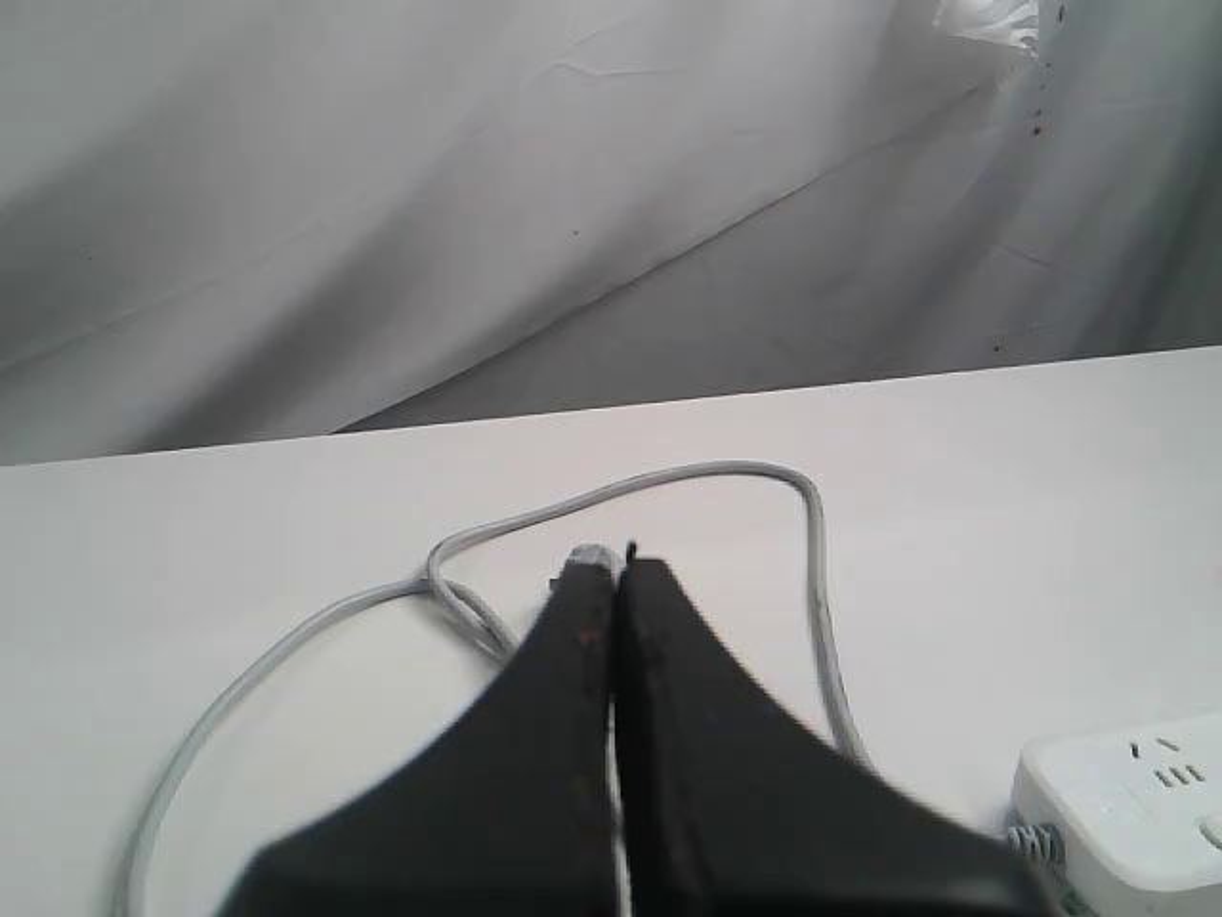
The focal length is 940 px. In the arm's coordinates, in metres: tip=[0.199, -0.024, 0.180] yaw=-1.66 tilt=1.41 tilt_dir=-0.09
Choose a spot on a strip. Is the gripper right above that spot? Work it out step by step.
Strip: at (1129, 801)
Where the gripper would land: below the picture
Offset right in the picture ≈ 0.176 m
Offset up in the picture ≈ 0.131 m
Picture right, in the arm's axes = (cos(yaw), sin(yaw)) = (cos(-1.66), sin(-1.66)) = (-0.089, -0.996)
Picture up, in the arm's axes = (-sin(yaw), cos(yaw)) = (0.996, -0.089)
Move = offset right × picture right + offset up × picture up = 0.176 × (-0.089, -0.996) + 0.131 × (0.996, -0.089) = (0.115, -0.187) m
Goal = tip + move = (0.199, -0.024) + (0.115, -0.187) = (0.314, -0.211) m
Length of the move = √(0.115² + (-0.187)²) = 0.220 m
Lined up (within 0.02 m)? 0.220 ≥ 0.02, so no
